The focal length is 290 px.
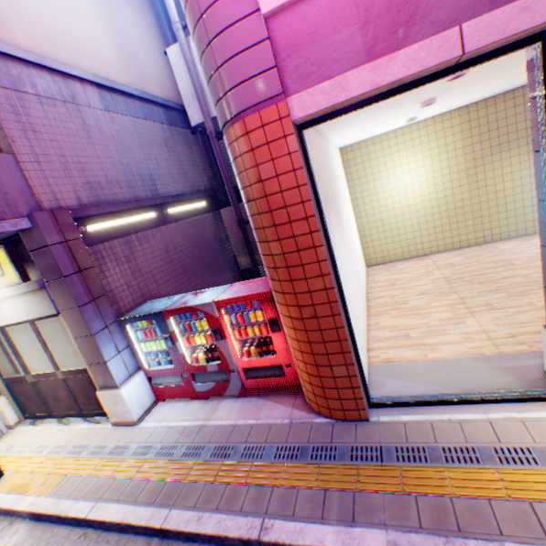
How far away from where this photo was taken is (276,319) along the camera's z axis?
496 cm

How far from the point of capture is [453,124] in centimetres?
894

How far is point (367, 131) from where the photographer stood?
25.0 feet

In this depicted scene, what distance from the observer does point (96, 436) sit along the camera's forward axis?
6.04 meters

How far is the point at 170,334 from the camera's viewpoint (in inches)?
227

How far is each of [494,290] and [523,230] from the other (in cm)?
425

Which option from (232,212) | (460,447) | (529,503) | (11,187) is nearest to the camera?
(529,503)

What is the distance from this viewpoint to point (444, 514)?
298 cm

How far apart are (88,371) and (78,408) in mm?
1259

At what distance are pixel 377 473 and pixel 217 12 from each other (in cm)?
565

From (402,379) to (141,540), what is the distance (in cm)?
440

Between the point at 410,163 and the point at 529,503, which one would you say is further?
the point at 410,163

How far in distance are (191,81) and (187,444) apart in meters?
8.64

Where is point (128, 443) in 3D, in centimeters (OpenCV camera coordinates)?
(-268, 317, 552)

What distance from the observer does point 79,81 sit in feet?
21.1

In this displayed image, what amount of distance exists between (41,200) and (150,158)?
3.50m

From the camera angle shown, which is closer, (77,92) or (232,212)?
(77,92)

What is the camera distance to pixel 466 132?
8916 millimetres

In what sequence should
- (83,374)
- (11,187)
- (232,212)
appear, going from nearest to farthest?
1. (11,187)
2. (83,374)
3. (232,212)

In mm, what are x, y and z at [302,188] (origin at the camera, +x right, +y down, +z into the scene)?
(363, -1028, 3537)

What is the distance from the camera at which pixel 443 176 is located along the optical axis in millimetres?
9457

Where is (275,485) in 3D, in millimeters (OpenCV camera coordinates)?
(33, 2767, 3838)
